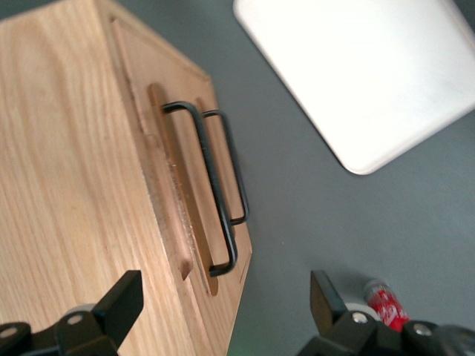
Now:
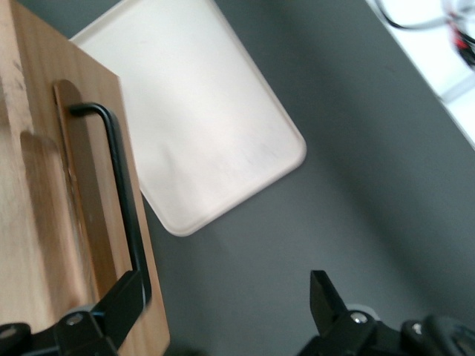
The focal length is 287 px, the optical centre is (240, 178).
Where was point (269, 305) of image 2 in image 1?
[447, 236]
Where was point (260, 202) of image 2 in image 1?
[441, 139]
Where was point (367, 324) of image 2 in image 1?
on the gripper
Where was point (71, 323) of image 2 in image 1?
on the gripper
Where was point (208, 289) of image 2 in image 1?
[387, 223]
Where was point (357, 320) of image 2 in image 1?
on the gripper
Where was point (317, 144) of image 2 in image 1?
out of view
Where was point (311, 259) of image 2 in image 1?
out of view
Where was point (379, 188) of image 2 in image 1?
out of view
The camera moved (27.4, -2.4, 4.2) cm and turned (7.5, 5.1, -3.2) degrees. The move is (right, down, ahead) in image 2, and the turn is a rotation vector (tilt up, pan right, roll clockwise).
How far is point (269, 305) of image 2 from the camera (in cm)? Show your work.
In image 1: (447, 236)
Lens distortion: small
Corrected for the turn = (447, 236) rotated by (-7.5, -5.1, 3.2) degrees = (413, 283)
Disparity in x = 413 - 269 = 144 px
Pixels from centre = 413 - 240 = 173 px
Depth = (focal length · move right - pixels from centre · move ahead) / disparity = (287 · 27.4 - 173 · 4.2) / 144 = (7863.8 - 726.6) / 144 = 7137.2 / 144 = 49.6 cm
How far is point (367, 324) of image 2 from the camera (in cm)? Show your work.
In image 1: it moves with the camera, so can't triangulate
Estimated depth ≈ 9.1 cm
